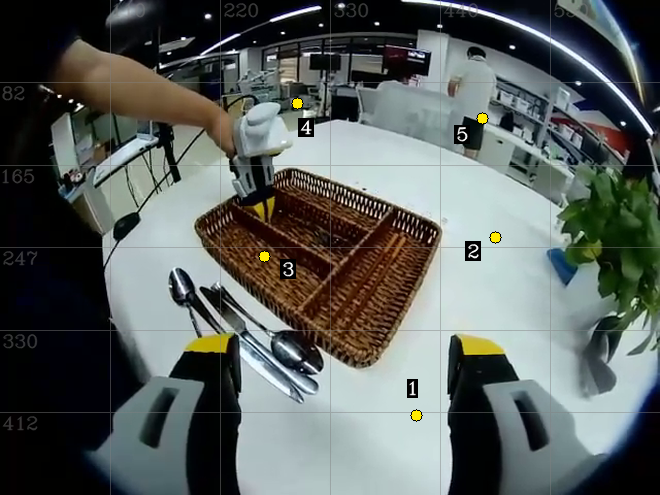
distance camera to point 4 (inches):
170
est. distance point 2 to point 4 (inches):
206
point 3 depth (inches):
13
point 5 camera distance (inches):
65
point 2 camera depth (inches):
17
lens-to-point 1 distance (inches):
7
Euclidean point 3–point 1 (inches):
12
